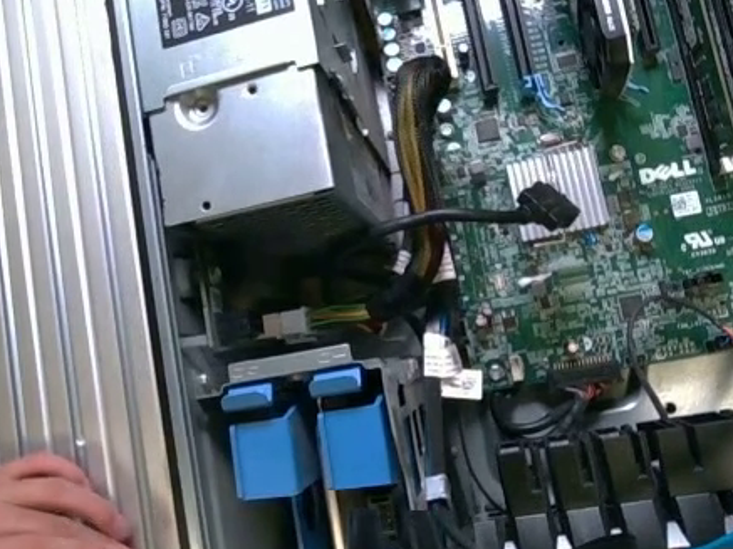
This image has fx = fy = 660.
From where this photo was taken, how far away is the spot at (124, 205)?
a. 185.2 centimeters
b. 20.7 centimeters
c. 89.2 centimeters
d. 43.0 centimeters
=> d
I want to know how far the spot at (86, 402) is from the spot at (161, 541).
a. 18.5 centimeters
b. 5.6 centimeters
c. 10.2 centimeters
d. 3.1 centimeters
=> c
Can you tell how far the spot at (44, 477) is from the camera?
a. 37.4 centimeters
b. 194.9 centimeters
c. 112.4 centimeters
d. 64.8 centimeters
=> a
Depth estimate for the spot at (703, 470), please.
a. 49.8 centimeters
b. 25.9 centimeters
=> b
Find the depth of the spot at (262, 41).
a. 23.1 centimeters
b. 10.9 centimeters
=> a
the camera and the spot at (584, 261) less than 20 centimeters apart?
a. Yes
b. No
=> b
